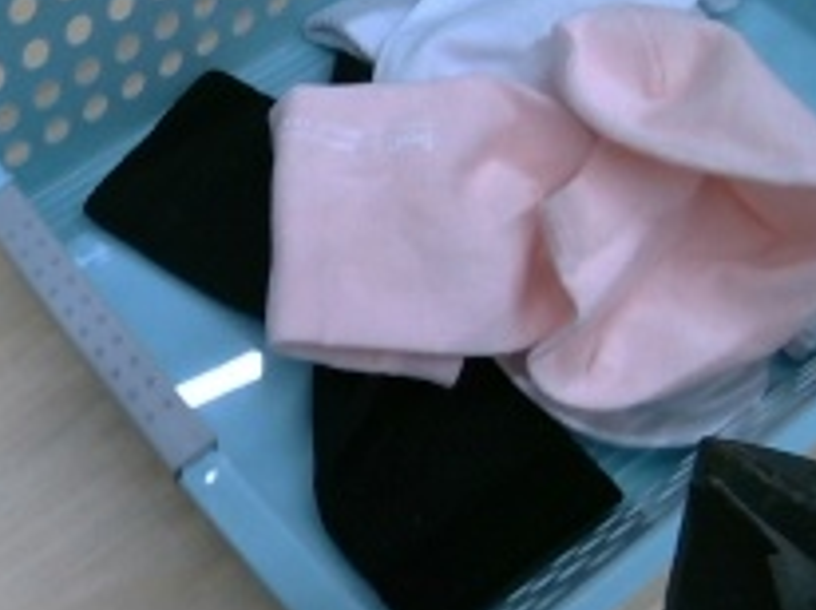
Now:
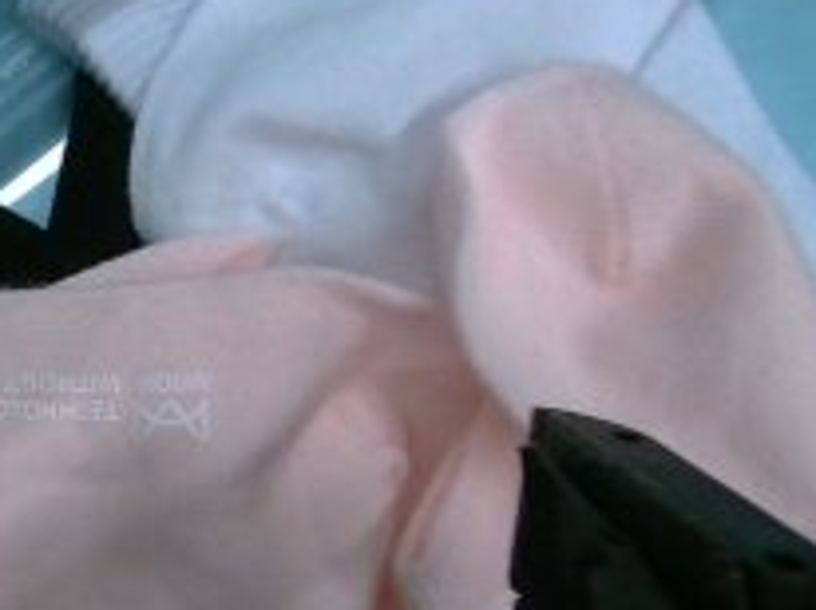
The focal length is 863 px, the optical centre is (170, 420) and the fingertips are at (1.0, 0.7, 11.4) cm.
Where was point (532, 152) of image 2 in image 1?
[606, 31]
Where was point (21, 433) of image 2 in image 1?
[325, 150]
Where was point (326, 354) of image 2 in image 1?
[495, 117]
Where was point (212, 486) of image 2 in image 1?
[433, 172]
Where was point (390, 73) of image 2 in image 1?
[525, 21]
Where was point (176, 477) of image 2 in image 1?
[412, 169]
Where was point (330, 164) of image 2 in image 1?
[490, 65]
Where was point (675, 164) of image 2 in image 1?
[686, 29]
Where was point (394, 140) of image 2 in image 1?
[527, 50]
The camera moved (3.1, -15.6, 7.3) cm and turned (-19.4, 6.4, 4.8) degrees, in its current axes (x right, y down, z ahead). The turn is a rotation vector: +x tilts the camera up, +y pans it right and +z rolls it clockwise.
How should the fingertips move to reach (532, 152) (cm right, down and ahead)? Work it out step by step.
In image 1: (606, 31)
Lens distortion: small
Corrected for the turn = (606, 31) rotated by (19.4, -6.4, -4.8) degrees = (531, -409)
Disparity in y = -409 - 152 = -561 px
Pixels from centre = -409 - 420 = -829 px
Depth = (focal length * move down - pixels from centre * move ahead) / disparity = (863 * (-15.6) - (-829) * 7.3) / (-561) = (-13462.8 - (-6051.7)) / (-561) = -7411.1 / (-561) = 13.2 cm
Right of the camera = (x - centre x) * depth / focal length = (532 - 170) * 13.2 / 863 = 5.5 cm
Down from the camera = (y - centre y) * depth / focal length = (152 - 420) * 13.2 / 863 = -4.1 cm
From the fingertips = (right, down, depth) - fingertips = (5.5, -4.1, 13.2) - (1.0, 0.7, 11.4) = (4.5, -4.8, 1.8) cm
Between the fingers? no
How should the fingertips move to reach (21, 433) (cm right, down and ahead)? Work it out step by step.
In image 1: (325, 150)
Lens distortion: small
Corrected for the turn = (325, 150) rotated by (19.4, -6.4, -4.8) degrees = (205, -229)
Disparity in y = -229 - 433 = -662 px
Pixels from centre = -229 - 420 = -649 px
Depth = (focal length * move down - pixels from centre * move ahead) / disparity = (863 * (-15.6) - (-649) * 7.3) / (-662) = (-13462.8 - (-4737.7)) / (-662) = -8725.1 / (-662) = 13.2 cm
Right of the camera = (x - centre x) * depth / focal length = (21 - 170) * 13.2 / 863 = -2.3 cm
Down from the camera = (y - centre y) * depth / focal length = (433 - 420) * 13.2 / 863 = 0.2 cm
From the fingertips = (right, down, depth) - fingertips = (-2.3, 0.2, 13.2) - (1.0, 0.7, 11.4) = (-3.3, -0.5, 1.8) cm
Between the fingers? no
